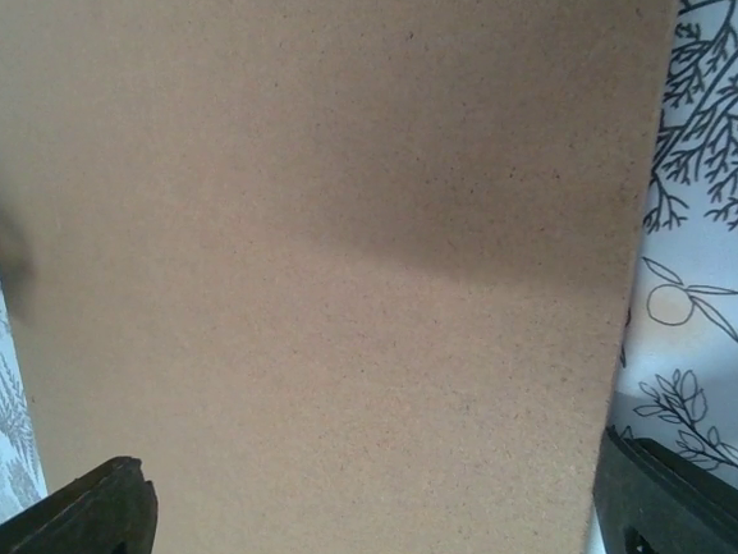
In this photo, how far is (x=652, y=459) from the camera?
0.259ft

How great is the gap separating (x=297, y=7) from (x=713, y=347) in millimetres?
103

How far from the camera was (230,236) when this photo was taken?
15.2cm

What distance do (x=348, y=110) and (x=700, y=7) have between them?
64 millimetres

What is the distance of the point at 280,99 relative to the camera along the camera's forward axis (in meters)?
0.128

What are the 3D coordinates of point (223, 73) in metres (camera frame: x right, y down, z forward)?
(-0.037, -0.051, 0.139)

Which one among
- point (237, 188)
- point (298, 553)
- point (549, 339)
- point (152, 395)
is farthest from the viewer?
point (152, 395)

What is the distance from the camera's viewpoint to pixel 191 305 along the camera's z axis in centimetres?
17.4

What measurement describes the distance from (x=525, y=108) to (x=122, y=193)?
145 mm

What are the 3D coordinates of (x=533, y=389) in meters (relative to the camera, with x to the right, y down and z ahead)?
(0.031, 0.021, 0.103)

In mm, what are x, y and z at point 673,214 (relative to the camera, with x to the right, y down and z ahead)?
(46, -9, 83)

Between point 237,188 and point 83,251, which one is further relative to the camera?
point 83,251

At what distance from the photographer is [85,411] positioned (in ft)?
0.853

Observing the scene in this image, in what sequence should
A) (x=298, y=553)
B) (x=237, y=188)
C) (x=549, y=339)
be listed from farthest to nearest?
(x=298, y=553) → (x=237, y=188) → (x=549, y=339)

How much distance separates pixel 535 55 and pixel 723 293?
1.84 inches

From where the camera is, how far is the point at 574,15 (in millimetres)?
85

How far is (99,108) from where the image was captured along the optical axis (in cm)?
18.3

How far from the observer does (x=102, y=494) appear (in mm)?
77

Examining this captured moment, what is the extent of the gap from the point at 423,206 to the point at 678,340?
0.051 m

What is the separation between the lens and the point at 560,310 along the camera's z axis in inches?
3.82

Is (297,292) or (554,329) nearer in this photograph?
(554,329)

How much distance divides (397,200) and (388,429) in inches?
2.15
